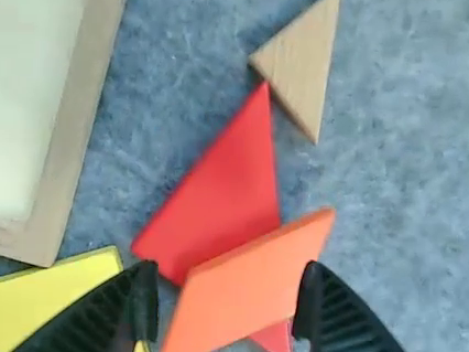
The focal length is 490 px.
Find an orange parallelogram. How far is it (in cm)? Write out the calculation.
Pixel: (248, 287)
Edges: (227, 253), (264, 331)
Size in the image = sqrt((264 - 227)^2 + (331 - 253)^2) = 86 px
Actual size: about 2.8 cm
Depth = focal length * actual size / size in the image = 490 * 2.8 / 86 = 16.0 cm
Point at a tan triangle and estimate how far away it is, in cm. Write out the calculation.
Pixel: (303, 62)
Edges: (253, 52), (329, 64)
Size in the image = sqrt((329 - 253)^2 + (64 - 52)^2) = 77 px
Actual size: about 2.4 cm
Depth = focal length * actual size / size in the image = 490 * 2.4 / 77 = 15.3 cm
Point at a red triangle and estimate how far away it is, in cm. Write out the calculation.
Pixel: (226, 194)
Edges: (195, 164), (275, 229)
Size in the image = sqrt((275 - 195)^2 + (229 - 164)^2) = 103 px
Actual size: about 3.3 cm
Depth = focal length * actual size / size in the image = 490 * 3.3 / 103 = 15.7 cm
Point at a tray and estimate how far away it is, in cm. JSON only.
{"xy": [83, 95], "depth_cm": 15.3}
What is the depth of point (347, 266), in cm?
17.4
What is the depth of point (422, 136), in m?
0.167
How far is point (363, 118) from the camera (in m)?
0.165
